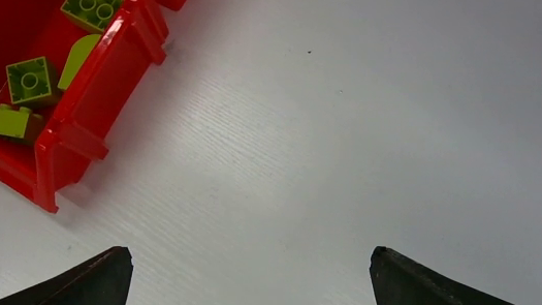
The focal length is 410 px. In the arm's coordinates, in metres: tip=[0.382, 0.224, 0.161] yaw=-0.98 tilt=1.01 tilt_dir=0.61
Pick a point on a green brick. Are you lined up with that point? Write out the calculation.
Green brick: at (90, 6)
Spot straight below the gripper: (258, 260)
Error right in the image ≈ -0.134 m
Error up in the image ≈ 0.199 m
Image right, in the arm's axes = (cos(yaw), sin(yaw)) = (cos(-0.98), sin(-0.98)) = (0.557, -0.830)
Image up, in the arm's axes = (-sin(yaw), cos(yaw)) = (0.830, 0.557)
Move = error right × image right + error up × image up = -0.134 × (0.557, -0.830) + 0.199 × (0.830, 0.557) = (0.091, 0.222) m
Target = tip + move = (0.382, 0.224) + (0.091, 0.222) = (0.473, 0.446) m
Length of the move = √(0.091² + 0.222²) = 0.240 m
Lined up (within 0.02 m)? 0.240 ≥ 0.02, so no
